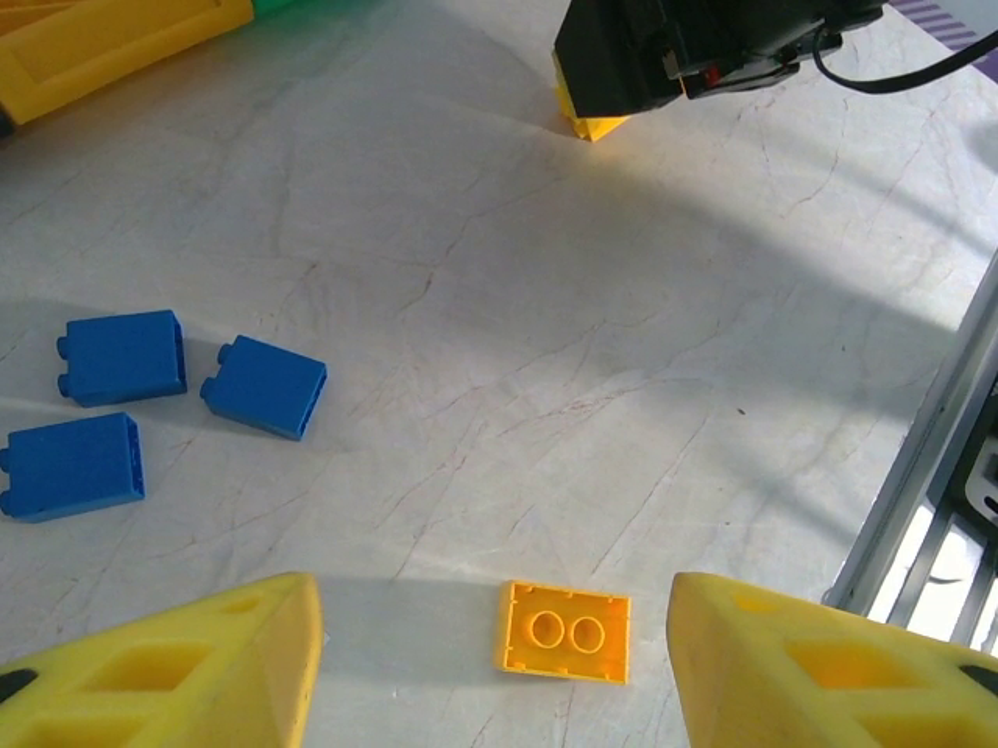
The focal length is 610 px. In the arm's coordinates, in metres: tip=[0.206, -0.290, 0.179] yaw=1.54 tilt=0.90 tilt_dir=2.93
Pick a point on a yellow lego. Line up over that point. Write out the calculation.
Yellow lego: at (555, 631)
Spot straight below the gripper: (401, 637)
Offset right in the image ~ 0.056 m
Offset up in the image ~ 0.002 m
Image right, in the arm's axes = (cos(yaw), sin(yaw)) = (cos(1.54), sin(1.54)) = (0.031, 1.000)
Image up, in the arm's axes = (-sin(yaw), cos(yaw)) = (-1.000, 0.031)
Move = offset right * image right + offset up * image up = 0.056 * (0.031, 1.000) + 0.002 * (-1.000, 0.031) = (0.000, 0.056) m
New position = tip + move = (0.206, -0.290) + (0.000, 0.056) = (0.206, -0.234) m
Length of the move = sqrt(0.000**2 + 0.056**2) = 0.056 m
Lined up before moving (within 0.02 m)? 0.056 >= 0.02, so no
